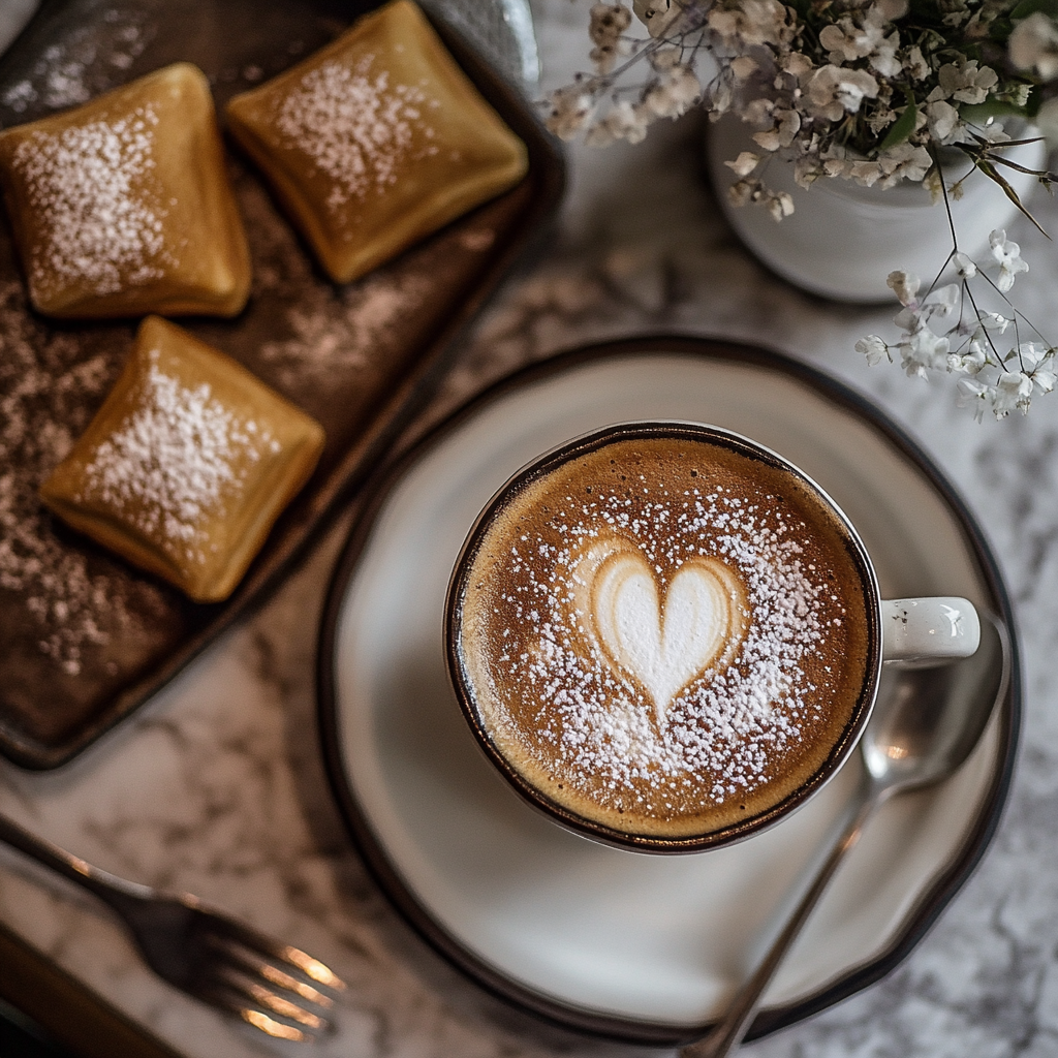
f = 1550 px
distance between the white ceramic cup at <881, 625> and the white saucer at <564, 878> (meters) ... 0.100
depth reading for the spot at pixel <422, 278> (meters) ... 0.381
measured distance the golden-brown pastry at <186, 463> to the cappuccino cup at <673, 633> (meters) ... 0.124
